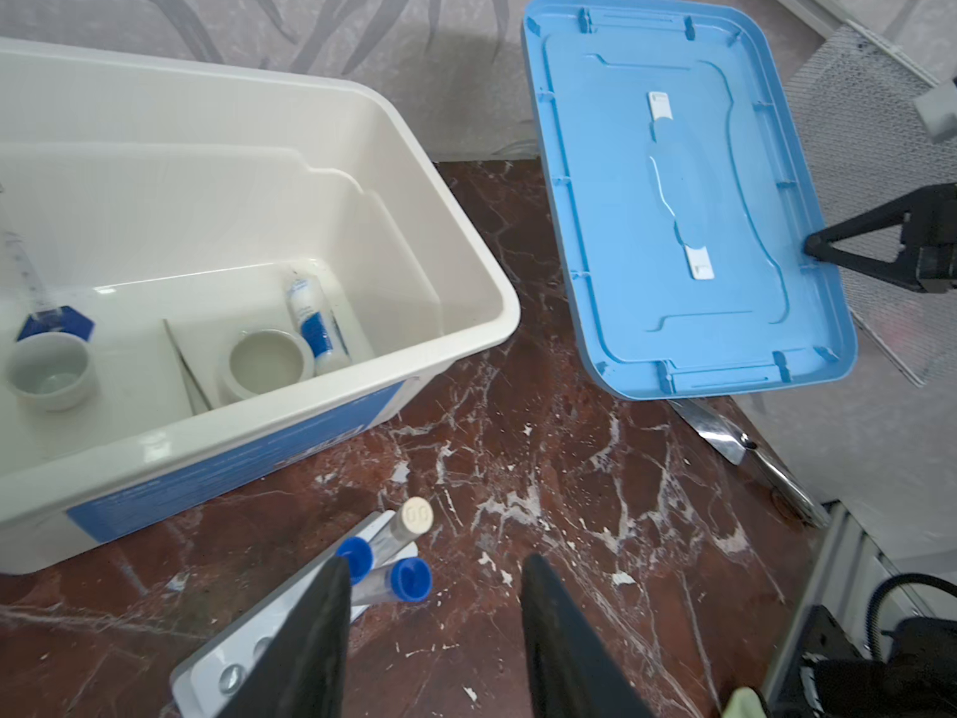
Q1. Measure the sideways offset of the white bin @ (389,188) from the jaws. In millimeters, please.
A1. 35 millimeters to the left.

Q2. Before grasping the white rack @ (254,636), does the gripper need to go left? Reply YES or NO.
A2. YES.

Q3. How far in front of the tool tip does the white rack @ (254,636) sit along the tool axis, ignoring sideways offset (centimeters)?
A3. 8.3 centimeters.

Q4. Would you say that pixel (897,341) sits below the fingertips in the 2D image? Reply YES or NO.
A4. NO.

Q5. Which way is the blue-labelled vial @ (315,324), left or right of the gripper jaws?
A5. Left.

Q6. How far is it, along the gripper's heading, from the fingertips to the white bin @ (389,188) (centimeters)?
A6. 30.9 centimeters.

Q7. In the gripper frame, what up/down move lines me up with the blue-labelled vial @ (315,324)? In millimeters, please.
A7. 72 millimeters down.

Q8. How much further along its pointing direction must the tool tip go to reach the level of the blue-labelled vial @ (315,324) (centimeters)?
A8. 28.3 centimeters.

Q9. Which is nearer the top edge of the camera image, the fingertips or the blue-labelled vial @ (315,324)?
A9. The blue-labelled vial @ (315,324).

